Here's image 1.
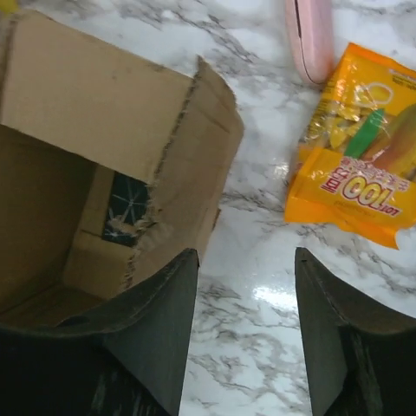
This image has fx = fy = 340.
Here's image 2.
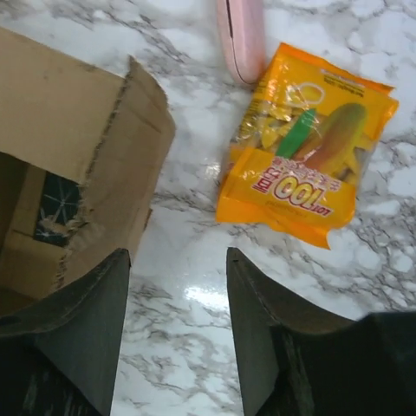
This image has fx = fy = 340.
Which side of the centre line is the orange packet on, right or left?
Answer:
right
